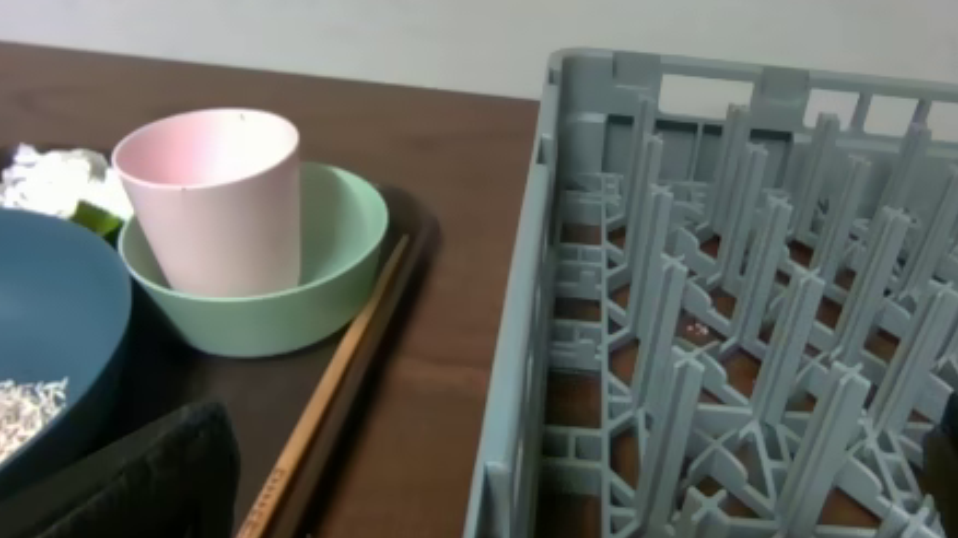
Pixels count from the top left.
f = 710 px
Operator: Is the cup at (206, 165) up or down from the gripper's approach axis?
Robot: Down
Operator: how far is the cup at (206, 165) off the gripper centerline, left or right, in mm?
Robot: Left by 175 mm
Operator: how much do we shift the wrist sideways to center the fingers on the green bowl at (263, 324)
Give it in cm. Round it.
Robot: Left by 13 cm
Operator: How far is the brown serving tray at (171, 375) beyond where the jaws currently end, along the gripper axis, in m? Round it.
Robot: ~0.18 m
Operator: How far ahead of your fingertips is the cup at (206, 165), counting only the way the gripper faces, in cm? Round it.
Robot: ~24 cm
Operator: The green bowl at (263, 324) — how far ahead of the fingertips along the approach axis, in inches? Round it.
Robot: ~7 in
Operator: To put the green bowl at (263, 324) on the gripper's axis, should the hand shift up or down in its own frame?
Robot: Down
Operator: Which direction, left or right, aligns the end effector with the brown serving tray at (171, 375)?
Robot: Left
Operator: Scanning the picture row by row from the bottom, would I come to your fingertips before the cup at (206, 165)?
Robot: Yes
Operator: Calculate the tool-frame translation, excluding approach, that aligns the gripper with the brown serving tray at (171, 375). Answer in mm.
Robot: Left by 176 mm and down by 128 mm
